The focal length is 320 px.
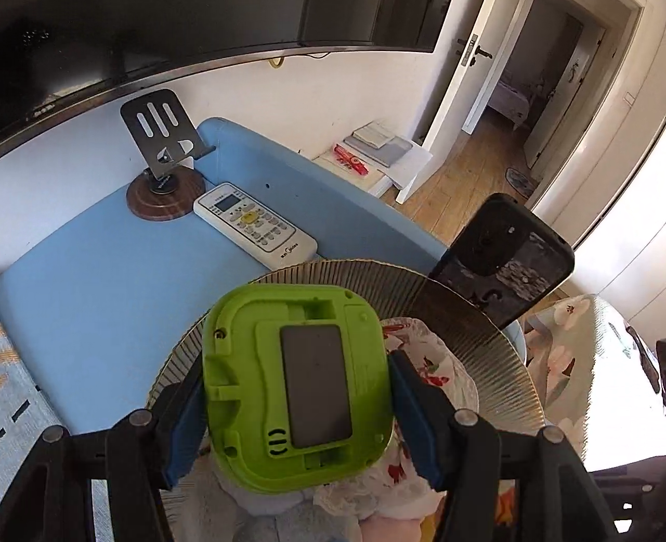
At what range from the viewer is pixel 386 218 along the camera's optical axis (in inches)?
10.33

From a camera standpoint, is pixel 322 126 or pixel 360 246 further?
pixel 322 126

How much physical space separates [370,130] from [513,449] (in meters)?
0.933

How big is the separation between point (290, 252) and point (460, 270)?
152 mm

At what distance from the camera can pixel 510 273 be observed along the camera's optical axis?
19.7 centimetres

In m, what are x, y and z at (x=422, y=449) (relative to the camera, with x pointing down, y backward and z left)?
(0.049, -0.077, -0.026)

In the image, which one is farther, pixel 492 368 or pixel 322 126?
pixel 322 126

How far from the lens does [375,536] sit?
0.422ft

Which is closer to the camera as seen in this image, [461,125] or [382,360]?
[382,360]

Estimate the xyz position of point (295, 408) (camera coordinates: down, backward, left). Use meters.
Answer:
(0.040, -0.087, 0.010)

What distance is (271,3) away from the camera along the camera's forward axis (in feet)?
0.658

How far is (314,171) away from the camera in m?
0.277

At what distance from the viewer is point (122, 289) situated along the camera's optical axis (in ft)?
0.779

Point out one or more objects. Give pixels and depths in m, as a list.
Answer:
- white remote (254, 225): 0.301 m
- wooden disc (162, 173): 0.256 m
- ribbed round basket (483, 329): 0.233 m
- blue table (103, 309): 0.220 m

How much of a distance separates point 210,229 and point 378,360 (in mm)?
253

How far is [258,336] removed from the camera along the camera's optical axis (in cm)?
9.1

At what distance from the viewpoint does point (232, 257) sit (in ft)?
0.956

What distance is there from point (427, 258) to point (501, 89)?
4.197m
